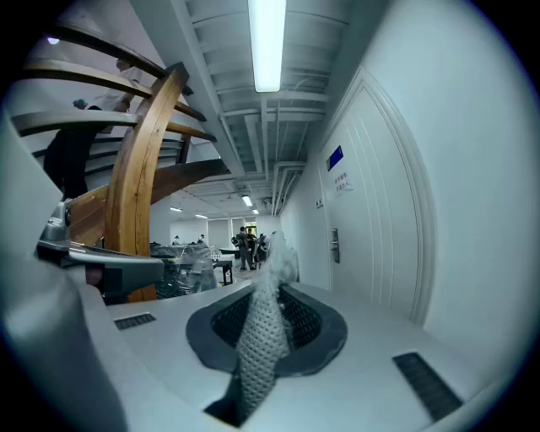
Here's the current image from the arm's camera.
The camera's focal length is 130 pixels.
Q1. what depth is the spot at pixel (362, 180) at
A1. About 74 centimeters

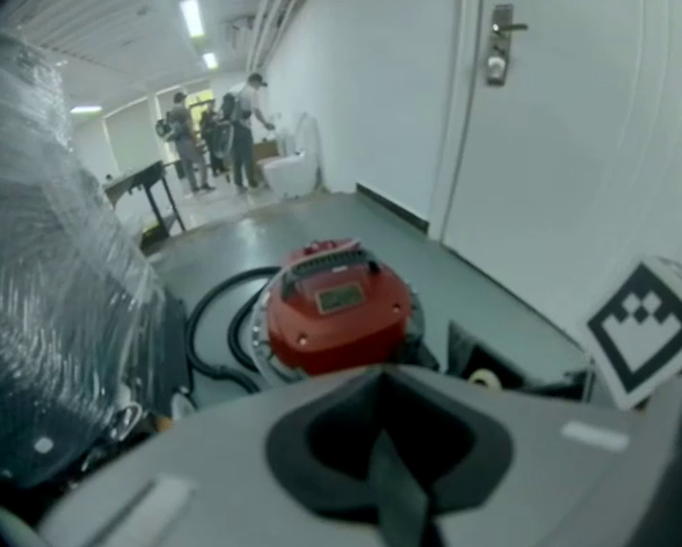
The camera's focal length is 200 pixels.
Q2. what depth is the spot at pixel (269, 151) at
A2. About 308 centimeters

